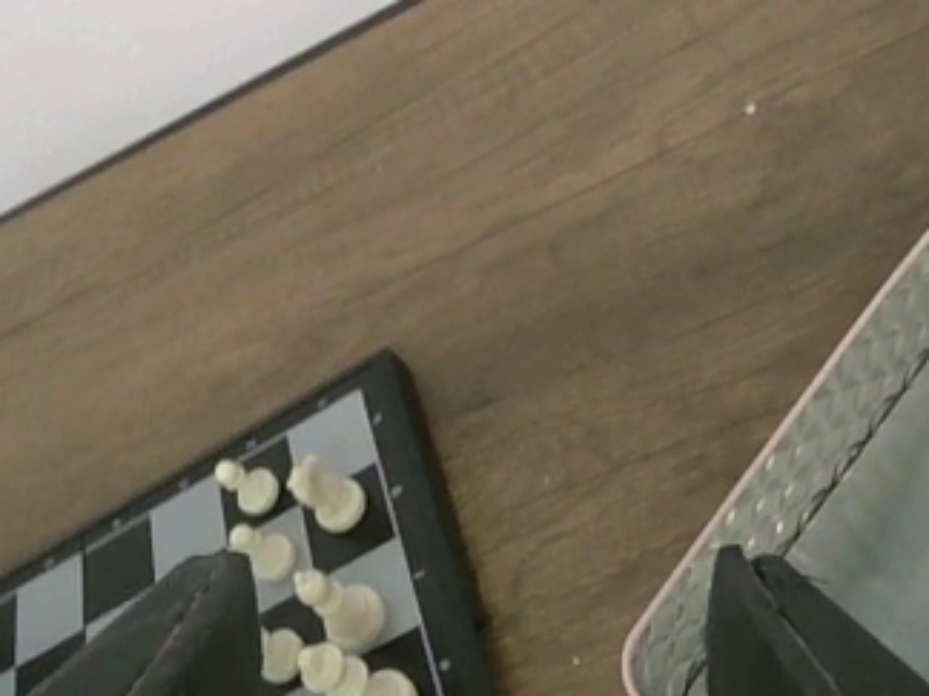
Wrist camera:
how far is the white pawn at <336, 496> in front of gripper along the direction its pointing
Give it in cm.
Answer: 22.6 centimetres
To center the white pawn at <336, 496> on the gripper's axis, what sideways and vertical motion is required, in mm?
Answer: 46 millimetres left, then 168 millimetres down
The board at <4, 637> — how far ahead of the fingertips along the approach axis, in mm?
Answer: 241 millimetres
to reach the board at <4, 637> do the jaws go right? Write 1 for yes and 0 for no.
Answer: 0
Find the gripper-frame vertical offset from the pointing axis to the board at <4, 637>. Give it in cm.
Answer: 24.9 centimetres down
